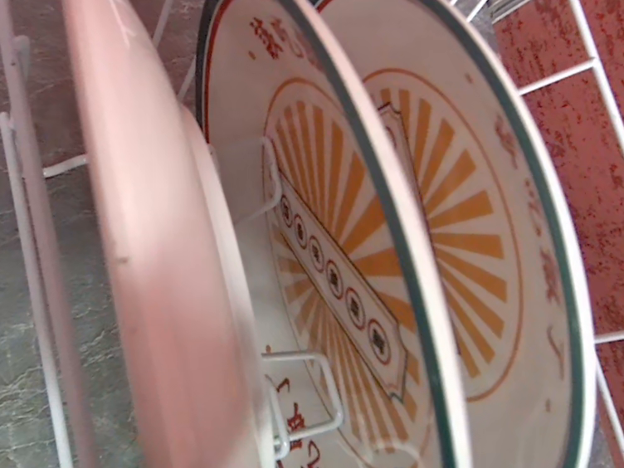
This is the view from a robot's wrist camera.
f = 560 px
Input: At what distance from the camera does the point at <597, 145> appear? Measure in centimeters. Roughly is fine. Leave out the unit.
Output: 54
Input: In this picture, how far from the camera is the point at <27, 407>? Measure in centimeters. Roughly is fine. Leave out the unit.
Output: 22
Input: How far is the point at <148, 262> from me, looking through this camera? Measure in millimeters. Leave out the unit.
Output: 72
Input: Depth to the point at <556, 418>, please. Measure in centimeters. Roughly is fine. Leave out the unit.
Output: 16
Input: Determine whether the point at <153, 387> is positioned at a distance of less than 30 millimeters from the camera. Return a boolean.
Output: False
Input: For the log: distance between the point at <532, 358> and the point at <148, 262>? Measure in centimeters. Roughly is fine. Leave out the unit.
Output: 14
